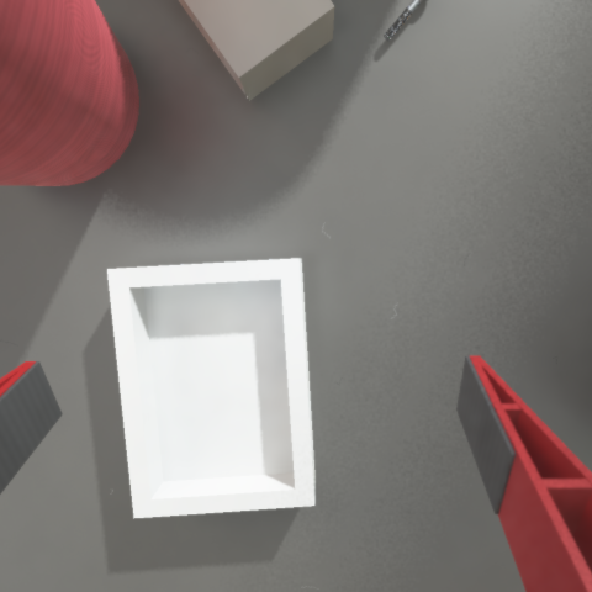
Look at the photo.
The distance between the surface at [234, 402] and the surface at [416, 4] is 162mm.
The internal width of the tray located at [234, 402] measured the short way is 52mm.
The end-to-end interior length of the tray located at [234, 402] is 77mm.
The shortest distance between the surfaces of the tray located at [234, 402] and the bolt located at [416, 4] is 86mm.
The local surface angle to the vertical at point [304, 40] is 0°.
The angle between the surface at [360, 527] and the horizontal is 0°.
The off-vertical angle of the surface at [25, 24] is 9°.
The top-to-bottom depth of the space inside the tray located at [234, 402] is 12mm.
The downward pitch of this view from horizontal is 84°.
